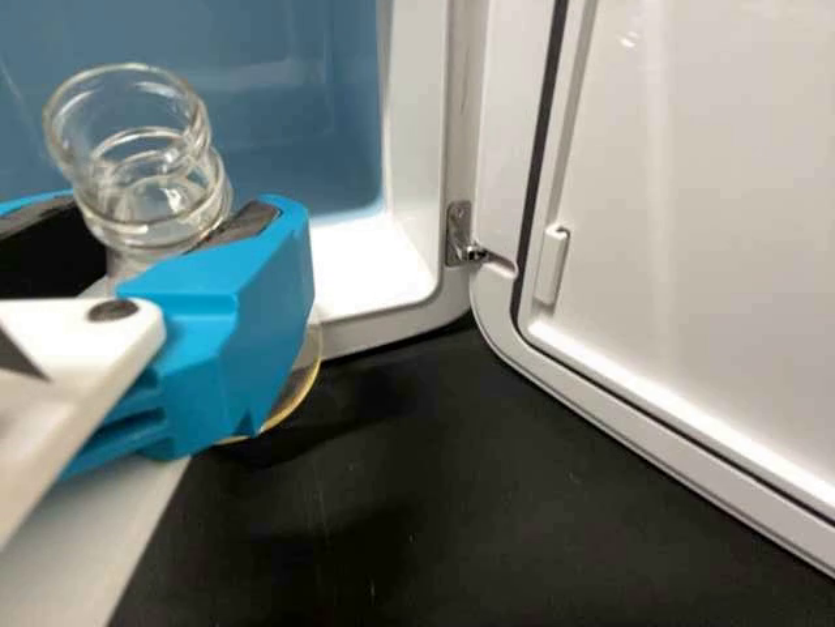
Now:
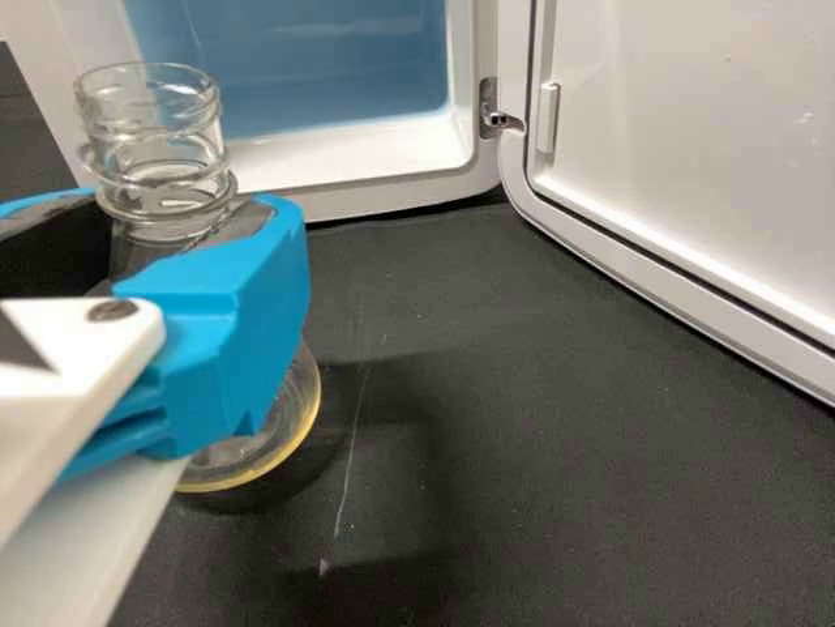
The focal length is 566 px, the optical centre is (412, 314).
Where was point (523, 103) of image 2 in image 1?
[516, 243]
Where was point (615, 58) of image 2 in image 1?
[660, 220]
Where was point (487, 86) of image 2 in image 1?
[457, 210]
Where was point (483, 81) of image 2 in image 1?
[452, 203]
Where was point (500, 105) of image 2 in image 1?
[476, 235]
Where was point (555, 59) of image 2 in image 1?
[563, 201]
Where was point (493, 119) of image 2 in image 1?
[470, 254]
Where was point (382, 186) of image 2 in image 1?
[324, 328]
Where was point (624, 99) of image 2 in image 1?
[670, 268]
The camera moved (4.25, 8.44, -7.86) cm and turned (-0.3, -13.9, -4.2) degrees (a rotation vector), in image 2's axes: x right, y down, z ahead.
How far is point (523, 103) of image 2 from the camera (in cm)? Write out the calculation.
Match in image 1: (516, 243)
Lens distortion: small
Corrected for the turn = (516, 243) rotated by (0.3, 13.9, 4.2) degrees = (673, 248)
Disparity in x = 673 − 523 = 150 px
Pixels from centre = 673 − 412 = 261 px
Depth = (focal length × move right − pixels from centre × move ahead) ÷ disparity = (566 × 4.25 − 261 × (-7.86)) ÷ 150 = (2405.5 − (-2051.46)) ÷ 150 = 4456.96 ÷ 150 = 29.7 cm
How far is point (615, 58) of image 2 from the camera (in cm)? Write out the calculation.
Match in image 1: (660, 220)
Lens distortion: small
Corrected for the turn = (660, 220) rotated by (0.3, 13.9, 4.2) degrees = (855, 229)
Disparity in x = 855 − 615 = 240 px
Pixels from centre = 855 − 412 = 443 px
Depth = (focal length × move right − pixels from centre × move ahead) ÷ disparity = (566 × 4.25 − 443 × (-7.86)) ÷ 240 = (2405.5 − (-3481.98)) ÷ 240 = 5887.48 ÷ 240 = 24.5 cm
